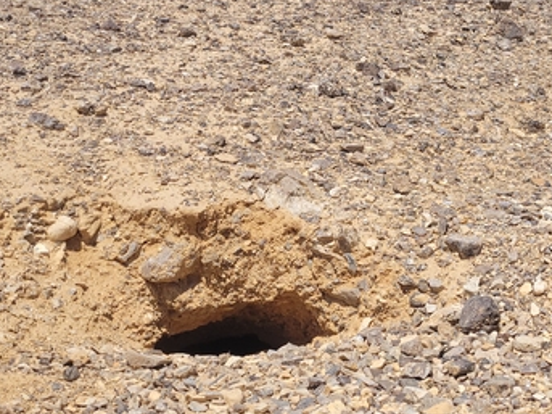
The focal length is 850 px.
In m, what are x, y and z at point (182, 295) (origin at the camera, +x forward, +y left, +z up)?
(4.10, 0.42, -0.41)

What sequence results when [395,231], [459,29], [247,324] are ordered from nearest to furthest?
[395,231]
[247,324]
[459,29]

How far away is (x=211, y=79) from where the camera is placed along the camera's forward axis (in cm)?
498

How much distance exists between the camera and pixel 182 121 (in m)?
4.50

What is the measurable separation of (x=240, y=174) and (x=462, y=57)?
7.31 feet

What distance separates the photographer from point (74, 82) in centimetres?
488

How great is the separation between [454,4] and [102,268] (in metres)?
3.92

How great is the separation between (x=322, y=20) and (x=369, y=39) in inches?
19.2

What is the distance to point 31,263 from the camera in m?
3.76

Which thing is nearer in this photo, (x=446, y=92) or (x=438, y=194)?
(x=438, y=194)

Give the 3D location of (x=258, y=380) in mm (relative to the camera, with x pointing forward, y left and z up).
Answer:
(3091, 56, -610)

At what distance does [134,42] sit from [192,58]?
46cm

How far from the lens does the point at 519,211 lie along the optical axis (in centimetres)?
377

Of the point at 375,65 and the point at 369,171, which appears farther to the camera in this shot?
the point at 375,65

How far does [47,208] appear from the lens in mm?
3926

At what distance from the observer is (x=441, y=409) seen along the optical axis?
2764 millimetres

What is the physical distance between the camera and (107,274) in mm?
3907

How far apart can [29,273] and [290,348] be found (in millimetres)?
1148

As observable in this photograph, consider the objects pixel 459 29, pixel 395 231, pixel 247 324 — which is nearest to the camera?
pixel 395 231

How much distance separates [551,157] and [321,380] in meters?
2.03

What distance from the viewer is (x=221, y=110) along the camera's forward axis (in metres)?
4.63

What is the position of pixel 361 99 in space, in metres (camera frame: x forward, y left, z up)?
(4.86, -0.49, 0.62)

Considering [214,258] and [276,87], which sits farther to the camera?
[276,87]
